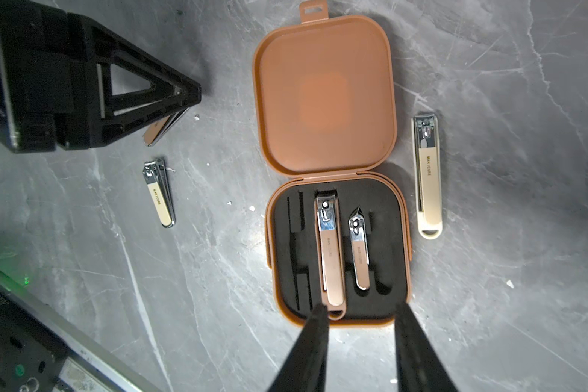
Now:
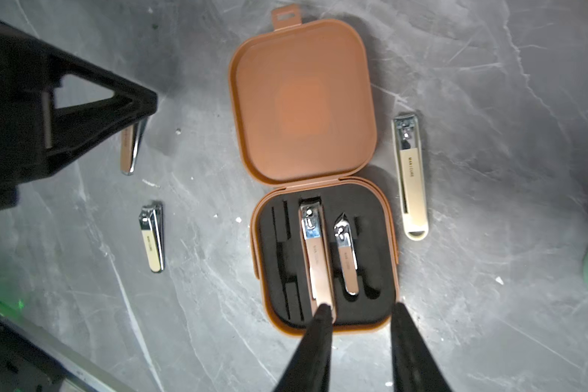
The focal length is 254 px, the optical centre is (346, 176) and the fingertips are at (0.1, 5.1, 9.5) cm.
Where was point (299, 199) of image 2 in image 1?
[315, 190]
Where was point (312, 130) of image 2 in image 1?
[333, 123]
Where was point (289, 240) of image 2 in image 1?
[302, 231]
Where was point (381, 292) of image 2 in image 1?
[392, 288]
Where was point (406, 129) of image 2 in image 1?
[426, 128]
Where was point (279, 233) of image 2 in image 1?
[293, 224]
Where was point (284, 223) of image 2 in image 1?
[298, 214]
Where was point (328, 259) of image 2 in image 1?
[341, 252]
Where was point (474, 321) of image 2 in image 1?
[483, 323]
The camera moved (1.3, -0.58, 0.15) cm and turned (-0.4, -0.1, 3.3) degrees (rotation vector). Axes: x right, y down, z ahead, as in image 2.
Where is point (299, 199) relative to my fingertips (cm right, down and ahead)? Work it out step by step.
In image 1: (315, 190)
Lens distortion: small
Corrected for the turn = (315, 190) rotated by (0.4, 0.1, -3.3) degrees = (316, 190)
Shift in x = 316 - 299 = 17 px
Pixels from centre = 316 - 346 = -30 px
Depth = (focal length · move right - pixels from centre · move ahead) / shift = (254 · 1.3 - (-30) · 0.15) / 17 = (330.2 - (-4.5)) / 17 = 334.7 / 17 = 19.7 cm
Right of the camera ≈ -3.6 cm
Down from the camera ≈ 1.6 cm
Offset = (right, down, depth) - fingertips = (-3.6, 1.6, 19.7) - (0.1, 5.1, 9.5) = (-3.7, -3.5, 10.2) cm
Is that point where the fingertips would close? no
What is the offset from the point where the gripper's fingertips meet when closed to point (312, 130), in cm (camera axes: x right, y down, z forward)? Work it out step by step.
In image 1: (333, 123)
Lens distortion: small
Corrected for the turn = (333, 123) rotated by (0.4, 0.1, -3.3) degrees = (330, 122)
Shift in x = 330 - 312 = 18 px
Pixels from centre = 330 - 346 = -16 px
Depth = (focal length · move right - pixels from centre · move ahead) / shift = (254 · 1.3 - (-16) · 0.15) / 18 = (330.2 - (-2.4)) / 18 = 332.6 / 18 = 18.5 cm
Right of the camera ≈ -2.4 cm
Down from the camera ≈ -3.1 cm
Offset = (right, down, depth) - fingertips = (-2.4, -3.1, 18.5) - (0.1, 5.1, 9.5) = (-2.5, -8.2, 9.0) cm
Is that point where the fingertips would close? no
